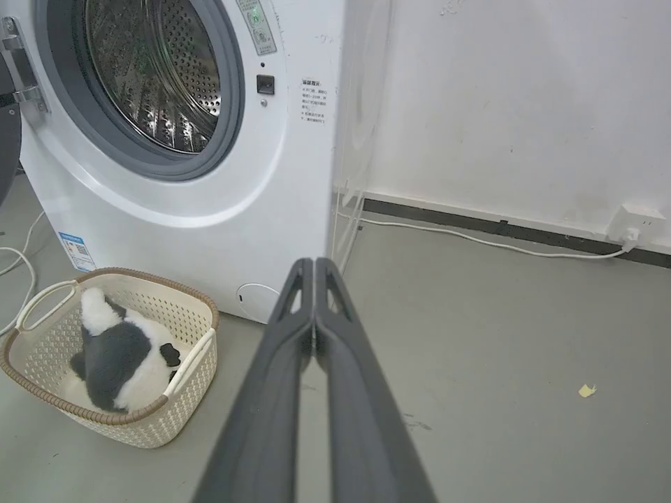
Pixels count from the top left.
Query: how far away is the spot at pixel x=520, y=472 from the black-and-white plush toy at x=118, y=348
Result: Somewhere around 0.657 m.
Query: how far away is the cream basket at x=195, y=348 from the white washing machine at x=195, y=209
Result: Somewhere around 0.234 m.
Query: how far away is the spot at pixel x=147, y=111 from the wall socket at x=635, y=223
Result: Somewhere around 1.137 m.
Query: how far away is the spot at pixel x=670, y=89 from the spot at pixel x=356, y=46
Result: Somewhere around 0.751 m.
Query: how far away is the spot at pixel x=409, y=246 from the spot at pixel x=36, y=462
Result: Somewhere around 0.899 m.
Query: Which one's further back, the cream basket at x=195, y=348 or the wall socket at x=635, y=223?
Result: The wall socket, I'd say.
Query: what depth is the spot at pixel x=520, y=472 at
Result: 0.551 m or so.
